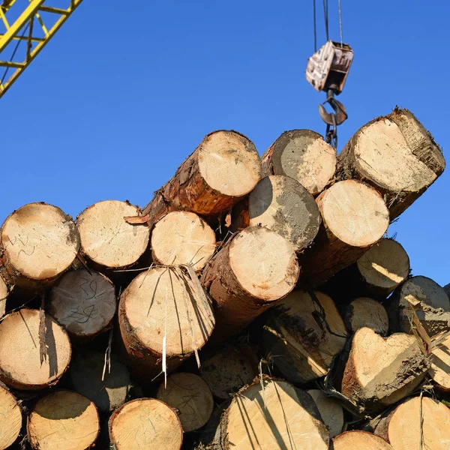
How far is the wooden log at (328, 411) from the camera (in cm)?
1011.7
